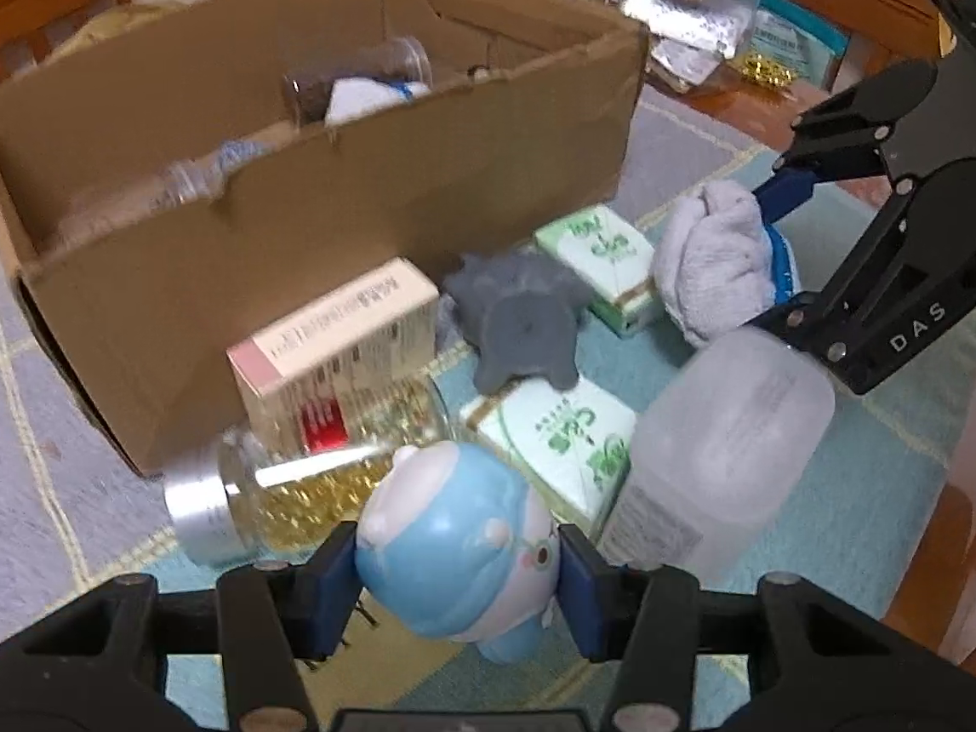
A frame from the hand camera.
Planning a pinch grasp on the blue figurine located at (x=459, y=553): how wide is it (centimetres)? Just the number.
4.3
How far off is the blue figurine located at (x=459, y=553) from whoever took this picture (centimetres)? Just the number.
11.7
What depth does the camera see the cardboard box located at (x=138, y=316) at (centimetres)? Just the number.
17.8
